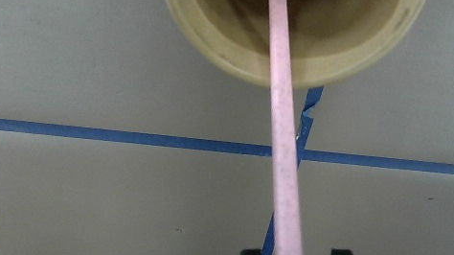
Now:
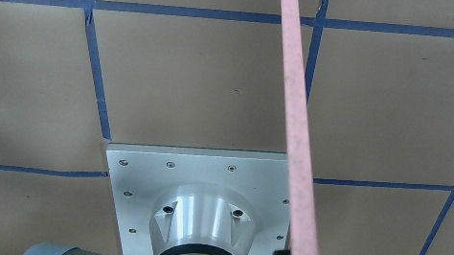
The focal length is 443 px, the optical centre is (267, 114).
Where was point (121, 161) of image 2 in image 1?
out of view
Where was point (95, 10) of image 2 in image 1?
out of view
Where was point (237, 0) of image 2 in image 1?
[180, 123]
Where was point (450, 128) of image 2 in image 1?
out of view
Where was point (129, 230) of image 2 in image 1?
out of view
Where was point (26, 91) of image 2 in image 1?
out of view
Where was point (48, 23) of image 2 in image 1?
out of view
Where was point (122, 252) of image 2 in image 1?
out of view
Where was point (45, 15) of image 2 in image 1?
out of view
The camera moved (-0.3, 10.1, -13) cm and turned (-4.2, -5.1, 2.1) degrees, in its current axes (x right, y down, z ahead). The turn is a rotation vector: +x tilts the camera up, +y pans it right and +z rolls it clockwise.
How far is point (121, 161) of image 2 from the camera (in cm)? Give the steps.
In image 1: out of view, so can't triangulate
Depth by eye ~ 57.3 cm
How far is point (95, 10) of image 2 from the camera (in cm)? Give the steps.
In image 1: out of view, so can't triangulate
Depth by eye ~ 45.3 cm
